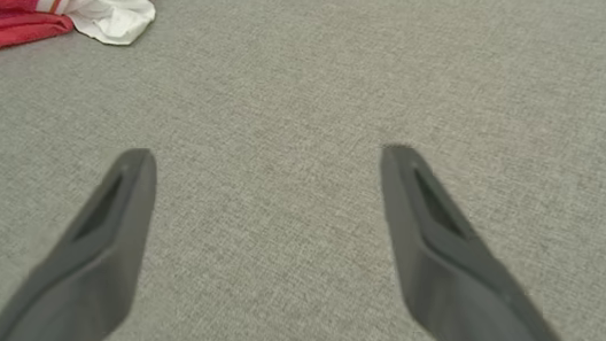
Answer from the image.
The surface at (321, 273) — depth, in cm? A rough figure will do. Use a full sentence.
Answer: Relative to the camera, the surface at (321, 273) sits at a depth of 22 centimeters.
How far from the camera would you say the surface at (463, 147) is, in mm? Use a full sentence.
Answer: From the lens, the surface at (463, 147) is about 254 millimeters away.
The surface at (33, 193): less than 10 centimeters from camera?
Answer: nope
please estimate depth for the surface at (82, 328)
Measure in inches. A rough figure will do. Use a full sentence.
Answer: In camera coordinates, the surface at (82, 328) has a depth of 3 inches.
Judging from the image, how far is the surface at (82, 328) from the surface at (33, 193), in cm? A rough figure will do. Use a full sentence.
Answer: The real-world distance between the surface at (82, 328) and the surface at (33, 193) is approximately 22 centimeters.
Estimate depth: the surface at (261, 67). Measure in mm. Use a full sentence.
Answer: The surface at (261, 67) sits 314 millimeters from the camera.
